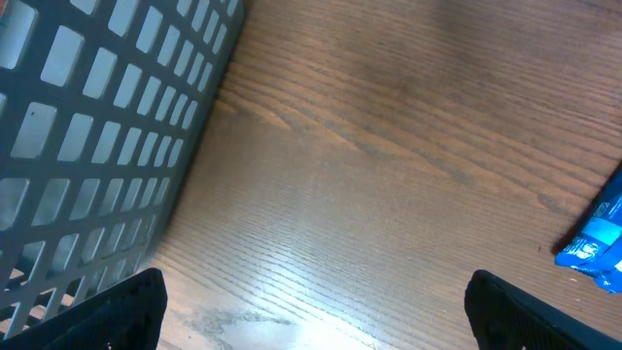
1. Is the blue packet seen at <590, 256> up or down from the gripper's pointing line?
down
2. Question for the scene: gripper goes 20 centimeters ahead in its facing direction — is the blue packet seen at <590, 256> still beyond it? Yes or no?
no
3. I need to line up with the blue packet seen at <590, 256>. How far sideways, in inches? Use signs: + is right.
9.4
